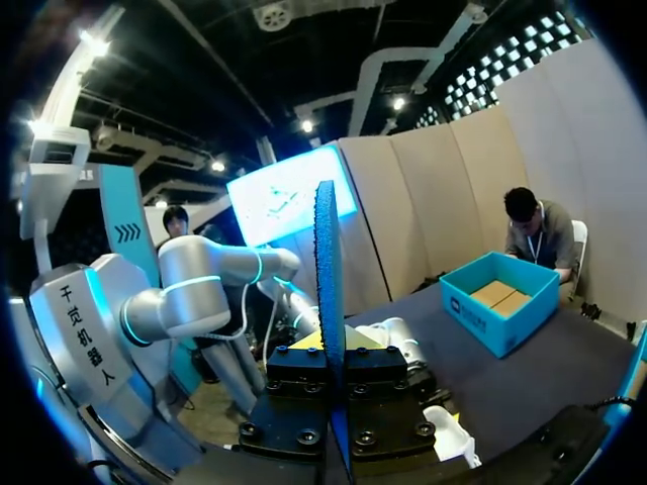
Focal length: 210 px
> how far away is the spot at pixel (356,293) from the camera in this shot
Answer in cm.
About 209 centimeters from the camera.
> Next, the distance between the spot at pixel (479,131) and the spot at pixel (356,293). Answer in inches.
The distance is about 89 inches.
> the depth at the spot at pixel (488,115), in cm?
It's 151 centimeters away.
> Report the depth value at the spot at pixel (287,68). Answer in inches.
The camera is 107 inches from the spot at pixel (287,68).
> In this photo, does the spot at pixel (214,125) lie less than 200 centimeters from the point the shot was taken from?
Nope
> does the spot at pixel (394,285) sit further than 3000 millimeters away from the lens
Nope
